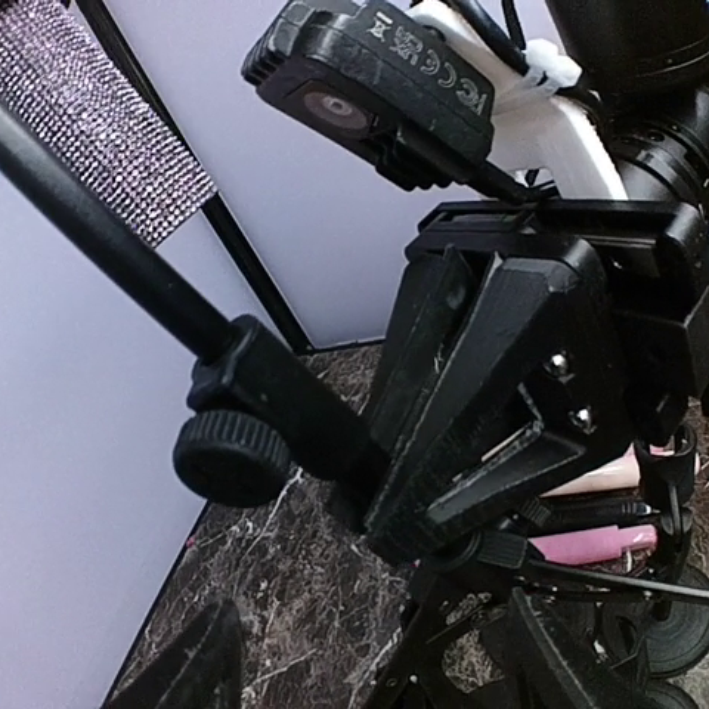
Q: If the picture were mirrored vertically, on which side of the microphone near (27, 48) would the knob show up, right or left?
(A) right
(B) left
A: (A)
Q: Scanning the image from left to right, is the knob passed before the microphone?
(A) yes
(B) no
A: (B)
